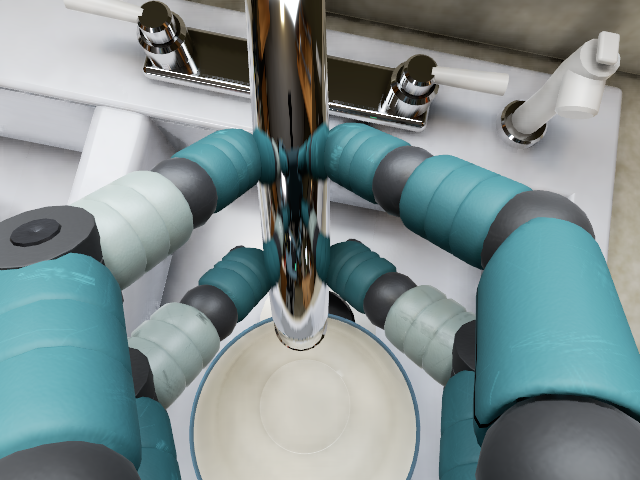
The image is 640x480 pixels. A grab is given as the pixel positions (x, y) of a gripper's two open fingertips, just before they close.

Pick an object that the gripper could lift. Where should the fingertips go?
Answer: [[526, 56], [627, 110]]

